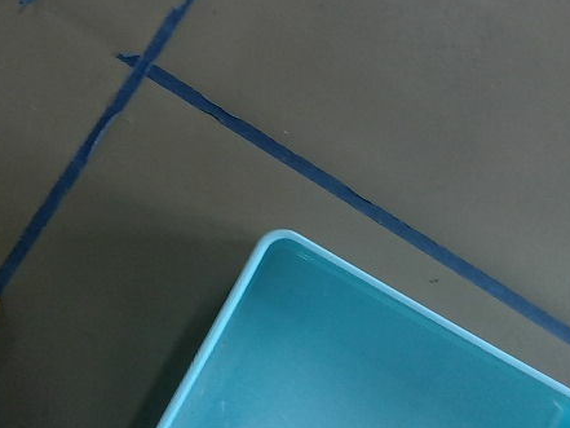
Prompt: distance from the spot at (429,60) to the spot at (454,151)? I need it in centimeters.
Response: 6.6

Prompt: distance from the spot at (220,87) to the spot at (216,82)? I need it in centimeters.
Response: 0.4

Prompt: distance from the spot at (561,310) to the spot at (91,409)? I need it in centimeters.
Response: 32.3

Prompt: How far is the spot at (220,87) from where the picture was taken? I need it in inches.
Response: 16.0

